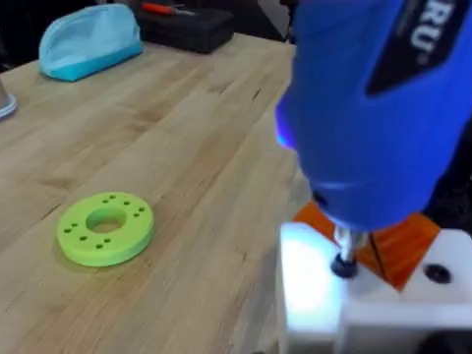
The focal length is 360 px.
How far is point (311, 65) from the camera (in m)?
0.10
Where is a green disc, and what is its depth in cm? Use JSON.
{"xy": [106, 222], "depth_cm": 36.7}
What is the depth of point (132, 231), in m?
0.34
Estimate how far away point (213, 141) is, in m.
0.52
